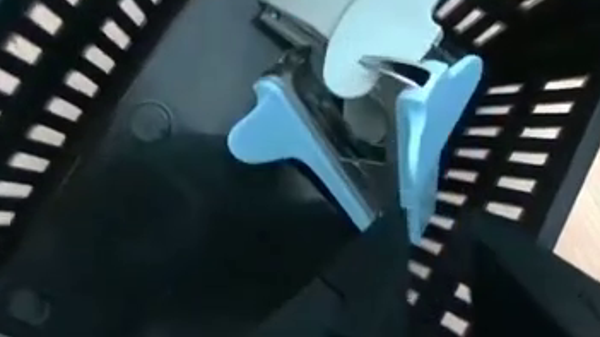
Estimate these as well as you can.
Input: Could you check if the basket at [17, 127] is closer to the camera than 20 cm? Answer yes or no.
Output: yes
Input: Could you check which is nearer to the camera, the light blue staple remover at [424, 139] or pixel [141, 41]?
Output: the light blue staple remover at [424, 139]
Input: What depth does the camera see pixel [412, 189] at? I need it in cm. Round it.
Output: 12 cm
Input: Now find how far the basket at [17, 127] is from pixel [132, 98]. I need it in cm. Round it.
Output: 3 cm
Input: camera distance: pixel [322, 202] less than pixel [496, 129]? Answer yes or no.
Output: no
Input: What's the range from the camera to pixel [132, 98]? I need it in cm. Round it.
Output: 15 cm
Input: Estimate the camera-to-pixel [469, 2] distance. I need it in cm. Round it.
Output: 14 cm
